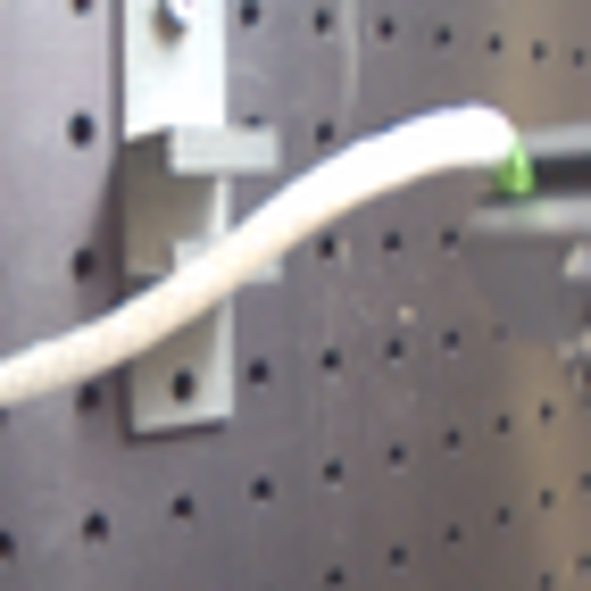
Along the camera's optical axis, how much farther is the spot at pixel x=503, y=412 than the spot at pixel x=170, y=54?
~8.1cm
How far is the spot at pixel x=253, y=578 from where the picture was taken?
~23.8cm
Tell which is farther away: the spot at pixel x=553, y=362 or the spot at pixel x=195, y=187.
The spot at pixel x=553, y=362
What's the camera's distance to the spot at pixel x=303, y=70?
~24.3cm
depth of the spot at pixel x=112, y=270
~21.2cm
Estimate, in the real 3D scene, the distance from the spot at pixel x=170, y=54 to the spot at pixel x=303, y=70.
~4.4cm
